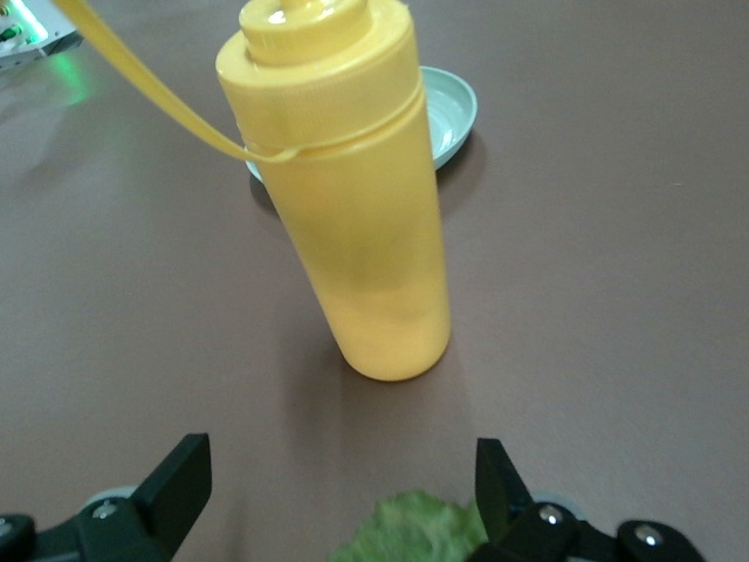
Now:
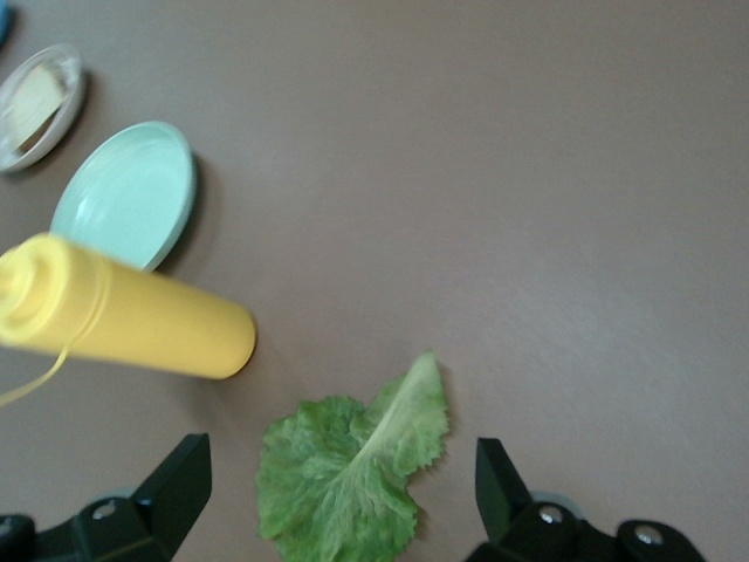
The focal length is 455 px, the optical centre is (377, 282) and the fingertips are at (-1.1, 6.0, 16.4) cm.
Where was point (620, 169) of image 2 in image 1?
out of view
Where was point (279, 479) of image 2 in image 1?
out of view
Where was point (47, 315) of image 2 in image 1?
[337, 67]
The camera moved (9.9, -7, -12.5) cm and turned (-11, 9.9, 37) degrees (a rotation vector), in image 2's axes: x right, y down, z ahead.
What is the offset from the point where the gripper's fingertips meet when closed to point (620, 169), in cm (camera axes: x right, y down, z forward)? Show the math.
Match in image 1: out of view, so can't triangulate
Depth: about 29.7 cm
Right of the camera: about 16.1 cm
Down from the camera: about -7.5 cm
Offset = (right, down, depth) - fingertips = (16.1, -7.5, 29.7) - (-1.1, 6.0, 16.4) = (17.2, -13.5, 13.3) cm
Would closing now pinch that exact spot? no
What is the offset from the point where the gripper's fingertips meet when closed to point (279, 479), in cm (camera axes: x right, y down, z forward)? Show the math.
Match in image 1: out of view, so can't triangulate
Depth: about 31.8 cm
Right of the camera = (x - centre x) * depth / focal length = (279 - 377) * 31.8 / 455 = -6.8 cm
Down from the camera = (y - centre y) * depth / focal length = (479 - 282) * 31.8 / 455 = 13.8 cm
Offset = (right, down, depth) - fingertips = (-6.8, 13.8, 31.8) - (-1.1, 6.0, 16.4) = (-5.7, 7.8, 15.4) cm
Would closing now pinch that exact spot? no
